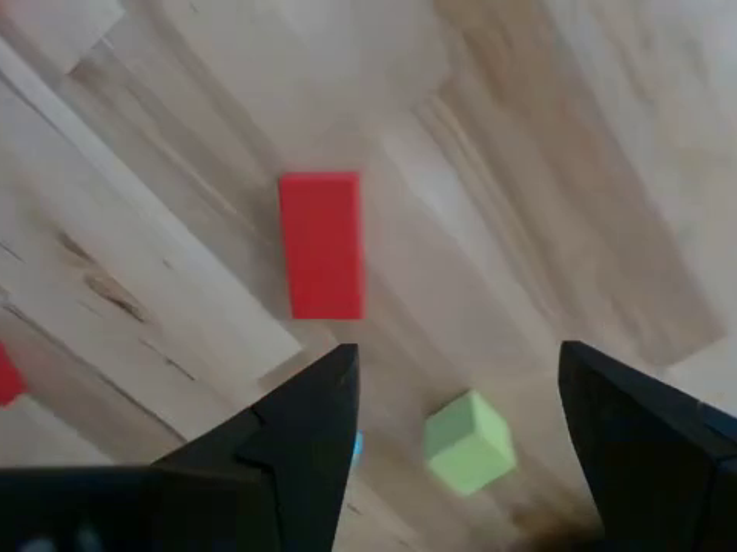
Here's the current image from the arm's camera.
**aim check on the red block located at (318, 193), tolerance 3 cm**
No

